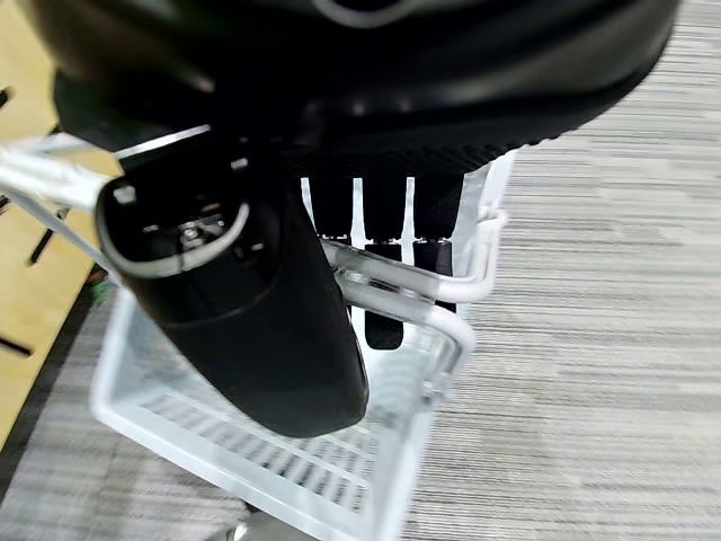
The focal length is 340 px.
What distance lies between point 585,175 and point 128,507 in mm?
1203

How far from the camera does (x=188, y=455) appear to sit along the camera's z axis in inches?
11.02

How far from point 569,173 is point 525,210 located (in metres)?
0.188

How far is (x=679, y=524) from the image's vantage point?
48.5 centimetres

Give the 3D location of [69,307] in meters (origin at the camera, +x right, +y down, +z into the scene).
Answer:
(-0.531, 0.049, 0.620)

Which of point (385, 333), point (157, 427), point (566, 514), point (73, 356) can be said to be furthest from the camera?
point (73, 356)

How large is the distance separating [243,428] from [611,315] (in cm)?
70.5

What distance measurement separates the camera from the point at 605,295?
0.694 m

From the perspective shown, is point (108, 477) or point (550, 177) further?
point (550, 177)

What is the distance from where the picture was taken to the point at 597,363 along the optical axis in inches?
24.50

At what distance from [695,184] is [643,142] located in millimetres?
177

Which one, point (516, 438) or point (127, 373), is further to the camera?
point (516, 438)

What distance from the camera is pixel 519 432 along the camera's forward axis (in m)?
0.571

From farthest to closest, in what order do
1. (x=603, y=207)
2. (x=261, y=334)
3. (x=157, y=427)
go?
1. (x=603, y=207)
2. (x=157, y=427)
3. (x=261, y=334)

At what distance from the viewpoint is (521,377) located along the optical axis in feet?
2.031

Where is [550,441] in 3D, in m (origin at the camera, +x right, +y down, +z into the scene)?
(0.316, 0.266, 0.561)

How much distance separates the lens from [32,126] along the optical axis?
0.538 m

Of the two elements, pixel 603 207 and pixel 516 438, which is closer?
pixel 516 438

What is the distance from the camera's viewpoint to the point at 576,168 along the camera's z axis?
35.18 inches

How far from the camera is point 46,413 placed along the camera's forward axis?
633 millimetres

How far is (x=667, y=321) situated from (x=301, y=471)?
2.437 ft

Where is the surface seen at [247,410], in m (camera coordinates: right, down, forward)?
(-0.028, 0.033, 0.085)

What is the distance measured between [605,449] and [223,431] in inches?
23.27
